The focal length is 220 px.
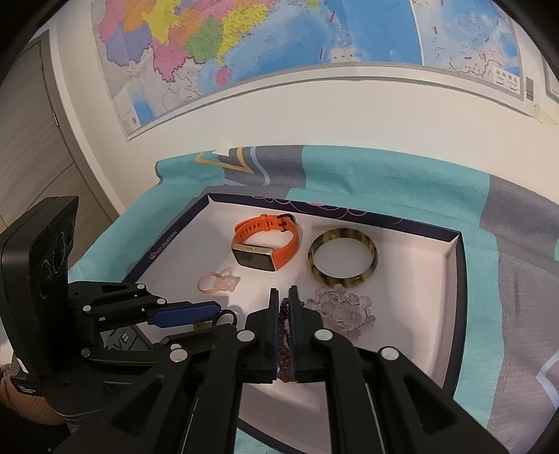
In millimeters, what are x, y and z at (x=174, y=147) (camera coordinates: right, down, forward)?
(-255, -227, 436)

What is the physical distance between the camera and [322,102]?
226 millimetres

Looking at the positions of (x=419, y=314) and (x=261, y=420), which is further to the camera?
(x=419, y=314)

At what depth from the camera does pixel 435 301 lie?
13.3 cm

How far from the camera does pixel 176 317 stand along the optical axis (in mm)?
143

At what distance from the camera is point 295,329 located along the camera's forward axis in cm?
8.4

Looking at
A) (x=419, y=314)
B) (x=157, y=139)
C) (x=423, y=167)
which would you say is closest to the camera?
(x=419, y=314)

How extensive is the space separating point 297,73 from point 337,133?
9.7 cm

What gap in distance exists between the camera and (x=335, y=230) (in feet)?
0.653

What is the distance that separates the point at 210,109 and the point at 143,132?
0.311 metres

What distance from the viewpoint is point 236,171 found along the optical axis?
36.6 centimetres

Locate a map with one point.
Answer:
(279, 42)

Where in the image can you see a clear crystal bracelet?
(340, 308)

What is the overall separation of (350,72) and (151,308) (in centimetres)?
30.7

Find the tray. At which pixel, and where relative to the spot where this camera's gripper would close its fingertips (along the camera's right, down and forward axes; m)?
(450, 279), offset (0.139, -0.005, 0.003)

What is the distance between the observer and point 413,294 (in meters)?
0.143

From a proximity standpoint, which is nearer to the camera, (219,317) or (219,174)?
(219,317)

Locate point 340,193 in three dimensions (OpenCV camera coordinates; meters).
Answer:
(0.081, -0.064, 0.275)

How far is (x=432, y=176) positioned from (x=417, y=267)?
122 millimetres

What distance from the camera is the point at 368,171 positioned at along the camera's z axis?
0.242 metres
